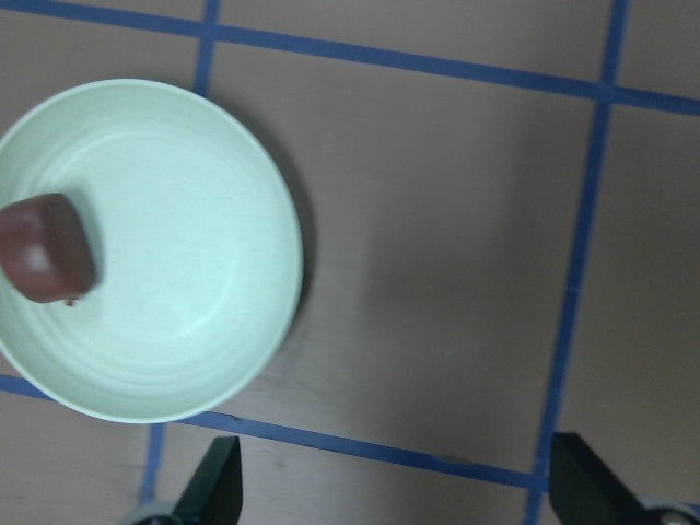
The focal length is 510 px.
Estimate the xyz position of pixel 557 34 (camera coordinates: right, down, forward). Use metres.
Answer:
(0.120, -0.134, 0.298)

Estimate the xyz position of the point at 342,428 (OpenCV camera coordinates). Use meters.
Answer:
(-0.008, 0.105, 0.317)

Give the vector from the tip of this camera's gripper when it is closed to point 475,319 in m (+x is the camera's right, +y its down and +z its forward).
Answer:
(0.062, -0.023, 0.149)

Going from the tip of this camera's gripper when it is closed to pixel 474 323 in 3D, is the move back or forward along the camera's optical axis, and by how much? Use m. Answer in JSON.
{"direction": "forward", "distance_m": 0.149}

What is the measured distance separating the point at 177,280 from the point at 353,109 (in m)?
0.151

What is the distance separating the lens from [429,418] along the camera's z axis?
31.4 centimetres

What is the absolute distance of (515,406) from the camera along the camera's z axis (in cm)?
31.1

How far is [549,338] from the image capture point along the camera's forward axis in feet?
1.009

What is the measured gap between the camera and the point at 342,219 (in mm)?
311

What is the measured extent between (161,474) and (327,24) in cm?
30.1

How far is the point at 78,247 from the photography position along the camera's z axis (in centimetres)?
30.3

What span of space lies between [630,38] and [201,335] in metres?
0.313

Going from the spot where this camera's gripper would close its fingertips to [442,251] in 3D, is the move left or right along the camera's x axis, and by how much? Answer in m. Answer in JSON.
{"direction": "right", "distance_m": 0.042}

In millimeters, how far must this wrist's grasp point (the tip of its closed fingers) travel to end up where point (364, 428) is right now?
163

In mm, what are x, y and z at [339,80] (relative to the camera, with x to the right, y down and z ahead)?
(-9, -110, 306)

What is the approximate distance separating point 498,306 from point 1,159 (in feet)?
1.012

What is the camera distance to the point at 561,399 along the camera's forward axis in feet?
1.014

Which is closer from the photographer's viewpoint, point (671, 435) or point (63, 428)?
point (671, 435)

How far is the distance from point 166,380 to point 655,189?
1.043 ft

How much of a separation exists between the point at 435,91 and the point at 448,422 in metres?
0.203

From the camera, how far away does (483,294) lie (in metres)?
0.308

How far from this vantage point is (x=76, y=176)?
0.314m

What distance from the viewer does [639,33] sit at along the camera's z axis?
296 mm

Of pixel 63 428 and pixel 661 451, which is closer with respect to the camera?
pixel 661 451
